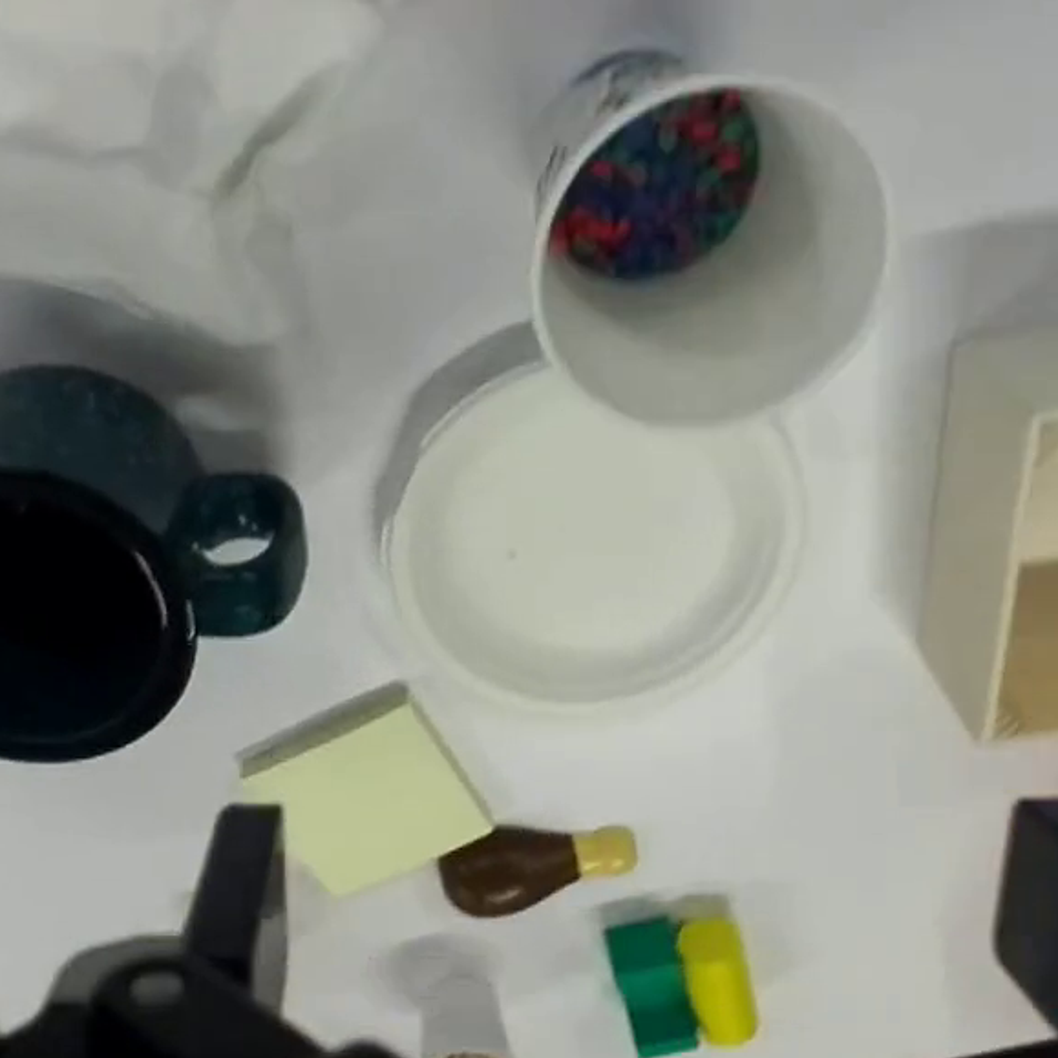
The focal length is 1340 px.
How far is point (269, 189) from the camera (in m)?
0.411
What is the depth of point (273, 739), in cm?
53.6
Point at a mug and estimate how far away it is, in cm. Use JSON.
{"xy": [61, 550], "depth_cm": 43.7}
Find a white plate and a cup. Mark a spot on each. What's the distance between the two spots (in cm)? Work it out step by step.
White plate: at (587, 532), depth ~ 48.8 cm
Cup: at (693, 344), depth ~ 37.7 cm
Offset across the image ~ 4.4 cm
Depth offset = 48.8 - 37.7 = 11.1 cm
Straight-line distance = sqrt(offset across the image**2 + depth offset**2) = sqrt(4.4**2 + 11.1**2) = 11.9 cm
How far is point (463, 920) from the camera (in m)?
0.601
